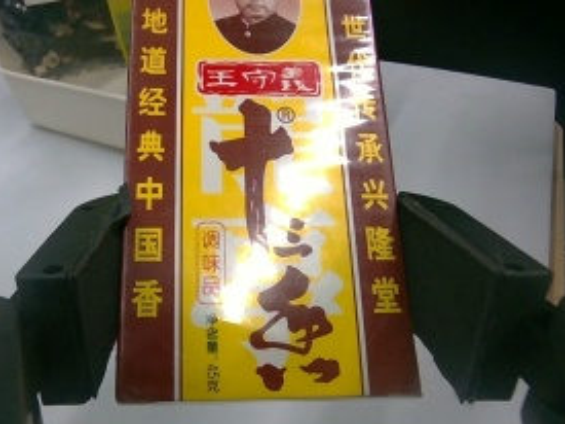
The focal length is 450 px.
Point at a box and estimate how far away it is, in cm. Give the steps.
Position in the image: (264, 293)
Opposite edges: (132, 201), (395, 201)
Apparent size = 395 - 132 = 263 px
True size ~ 5.1 cm
Depth = focal length * true size / apparent size = 450 * 5.1 / 263 = 8.7 cm
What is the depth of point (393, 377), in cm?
7.9
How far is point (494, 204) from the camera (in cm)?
26.9
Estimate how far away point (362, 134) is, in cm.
9.2
